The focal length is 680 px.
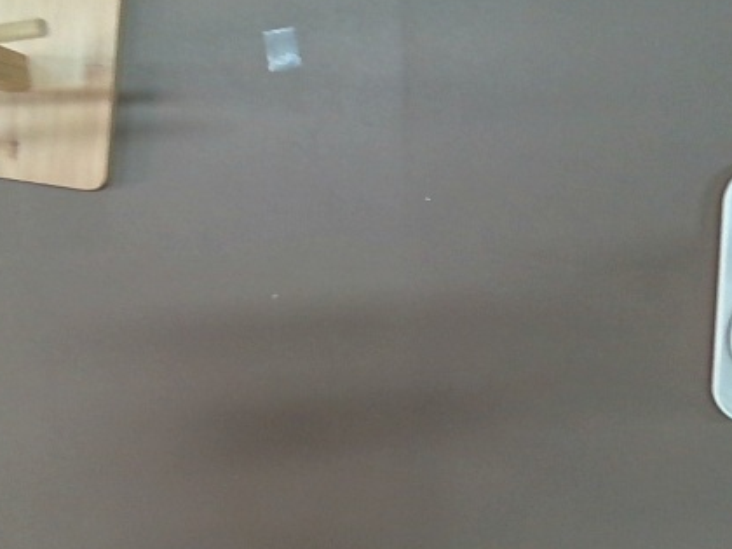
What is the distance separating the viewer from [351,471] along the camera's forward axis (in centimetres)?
58.0

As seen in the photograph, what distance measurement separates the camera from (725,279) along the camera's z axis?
570 mm

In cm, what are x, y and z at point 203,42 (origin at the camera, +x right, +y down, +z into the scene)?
(-12.6, -17.8, 52.3)

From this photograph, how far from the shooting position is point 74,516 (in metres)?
0.573

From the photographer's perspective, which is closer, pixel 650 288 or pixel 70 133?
pixel 70 133

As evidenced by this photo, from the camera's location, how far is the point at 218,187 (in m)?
0.540

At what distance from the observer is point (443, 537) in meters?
0.593

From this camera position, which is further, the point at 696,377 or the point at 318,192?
the point at 696,377

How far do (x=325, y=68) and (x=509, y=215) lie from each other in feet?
0.609

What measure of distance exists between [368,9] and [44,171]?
0.283 m

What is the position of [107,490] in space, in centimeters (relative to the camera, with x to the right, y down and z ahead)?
(-23.0, 19.2, 57.1)

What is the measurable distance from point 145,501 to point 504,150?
42.6cm

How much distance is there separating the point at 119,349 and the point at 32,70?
0.230 metres

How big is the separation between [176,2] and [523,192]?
0.306 metres

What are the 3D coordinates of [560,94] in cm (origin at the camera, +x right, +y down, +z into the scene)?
(14.9, -13.8, 54.4)

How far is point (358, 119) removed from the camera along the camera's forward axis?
0.538 metres

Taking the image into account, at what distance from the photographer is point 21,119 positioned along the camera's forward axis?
0.519 meters

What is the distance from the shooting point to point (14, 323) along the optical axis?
546 millimetres

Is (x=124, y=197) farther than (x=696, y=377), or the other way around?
(x=696, y=377)

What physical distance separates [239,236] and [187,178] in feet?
0.201

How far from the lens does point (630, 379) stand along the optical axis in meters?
0.581
